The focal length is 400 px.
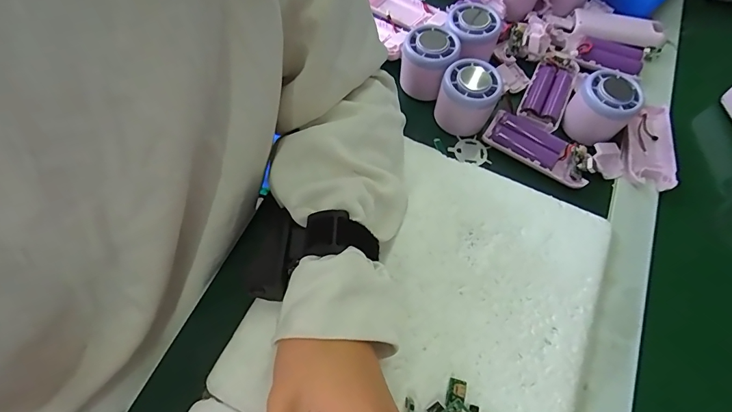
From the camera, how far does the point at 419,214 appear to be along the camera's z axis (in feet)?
1.16

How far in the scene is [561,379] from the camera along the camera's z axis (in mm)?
297

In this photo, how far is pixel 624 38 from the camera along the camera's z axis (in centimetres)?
46.4

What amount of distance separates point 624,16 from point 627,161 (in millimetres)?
198

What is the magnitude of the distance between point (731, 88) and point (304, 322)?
0.52 m

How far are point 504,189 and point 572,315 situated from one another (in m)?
0.12

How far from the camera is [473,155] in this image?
1.297 ft

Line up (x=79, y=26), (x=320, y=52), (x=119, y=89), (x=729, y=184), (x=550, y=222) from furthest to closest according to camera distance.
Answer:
1. (x=729, y=184)
2. (x=550, y=222)
3. (x=320, y=52)
4. (x=119, y=89)
5. (x=79, y=26)

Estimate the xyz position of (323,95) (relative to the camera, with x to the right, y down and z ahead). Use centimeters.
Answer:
(-3.3, -8.4, 30.4)

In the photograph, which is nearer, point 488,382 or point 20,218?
point 20,218

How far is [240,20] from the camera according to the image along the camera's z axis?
21.9 cm

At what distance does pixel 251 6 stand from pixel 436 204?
0.22 m

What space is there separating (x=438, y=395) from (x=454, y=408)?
0.067ft

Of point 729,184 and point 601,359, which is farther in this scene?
point 729,184

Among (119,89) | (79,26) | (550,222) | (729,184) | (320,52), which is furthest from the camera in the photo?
(729,184)

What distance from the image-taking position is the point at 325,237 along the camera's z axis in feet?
0.90

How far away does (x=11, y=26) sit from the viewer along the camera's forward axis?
14.5 cm

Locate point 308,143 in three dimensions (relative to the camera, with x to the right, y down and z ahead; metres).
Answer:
(-0.043, -0.047, 0.303)

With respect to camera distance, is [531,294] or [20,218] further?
[531,294]

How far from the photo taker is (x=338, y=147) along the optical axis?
29.8cm

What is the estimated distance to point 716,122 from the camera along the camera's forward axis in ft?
1.49

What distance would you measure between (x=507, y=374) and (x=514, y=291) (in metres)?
0.07

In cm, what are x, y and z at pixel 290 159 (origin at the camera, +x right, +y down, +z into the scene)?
(-5.8, -3.6, 30.7)
